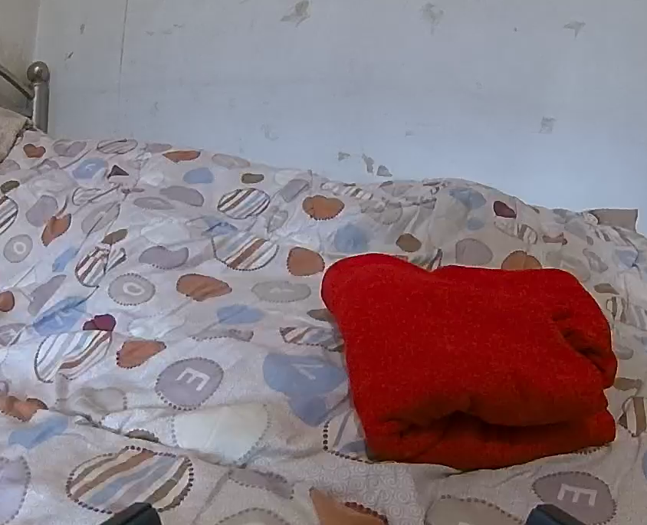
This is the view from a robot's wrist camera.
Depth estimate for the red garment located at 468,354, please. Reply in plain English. Estimated at 33.6cm.
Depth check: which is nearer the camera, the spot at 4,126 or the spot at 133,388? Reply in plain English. The spot at 133,388 is nearer the lens.
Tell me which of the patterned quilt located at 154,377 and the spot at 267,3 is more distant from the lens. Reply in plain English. The farther one is the spot at 267,3.
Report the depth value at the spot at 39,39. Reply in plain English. 178.3cm, roughly.
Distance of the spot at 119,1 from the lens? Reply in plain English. Somewhere near 170.9cm.
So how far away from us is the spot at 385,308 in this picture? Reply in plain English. That's 40.3cm.
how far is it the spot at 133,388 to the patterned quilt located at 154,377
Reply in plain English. I'd say 2.0cm.
